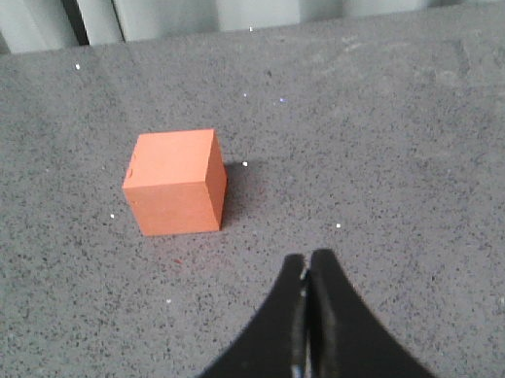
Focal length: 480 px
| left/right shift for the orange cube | Left by 4.0 in. |
